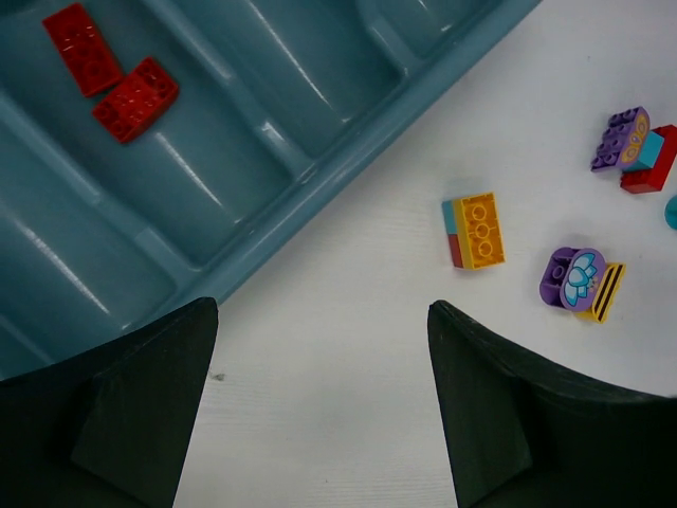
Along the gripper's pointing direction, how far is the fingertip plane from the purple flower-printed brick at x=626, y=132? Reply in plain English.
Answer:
26.2 cm more.
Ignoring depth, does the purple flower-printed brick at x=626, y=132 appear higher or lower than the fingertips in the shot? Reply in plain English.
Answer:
In the shot, the purple flower-printed brick at x=626, y=132 appears higher than the fingertips.
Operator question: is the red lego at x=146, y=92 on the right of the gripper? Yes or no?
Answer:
no
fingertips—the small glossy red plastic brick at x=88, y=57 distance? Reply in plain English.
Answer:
The gap is 29.5 cm.
